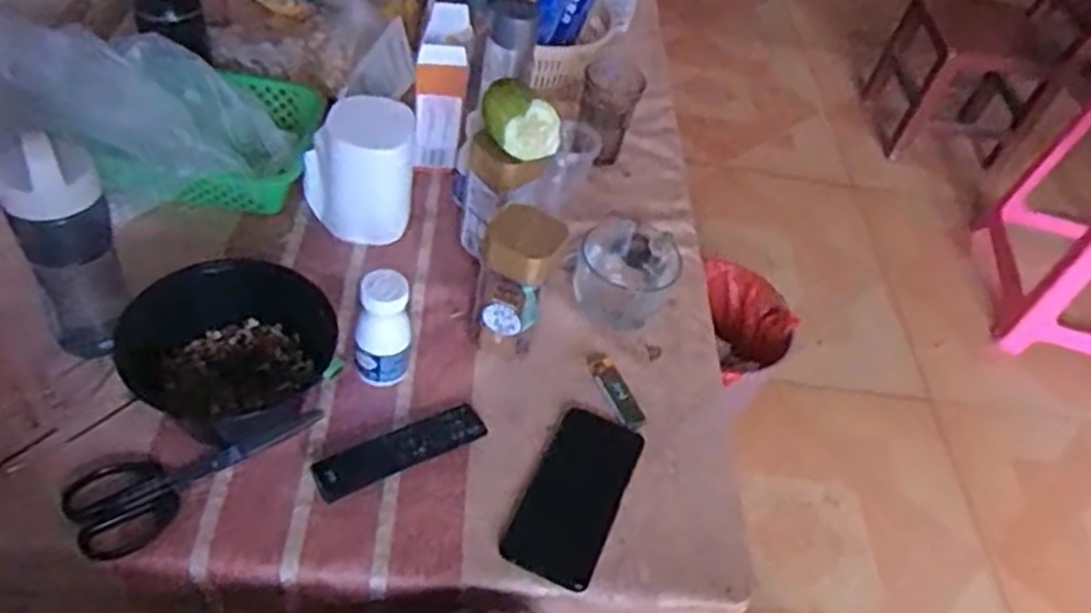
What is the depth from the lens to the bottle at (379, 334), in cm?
72.7
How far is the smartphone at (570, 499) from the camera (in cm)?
70.6
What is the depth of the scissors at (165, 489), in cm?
66.5
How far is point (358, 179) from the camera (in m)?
0.806
